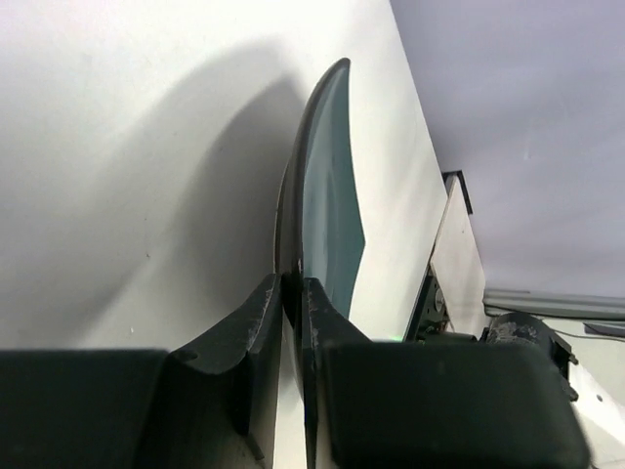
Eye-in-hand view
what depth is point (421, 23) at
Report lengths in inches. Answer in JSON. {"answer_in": 18.5}
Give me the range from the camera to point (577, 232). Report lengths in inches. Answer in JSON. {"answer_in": 22.9}
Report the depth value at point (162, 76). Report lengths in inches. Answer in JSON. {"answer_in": 7.4}
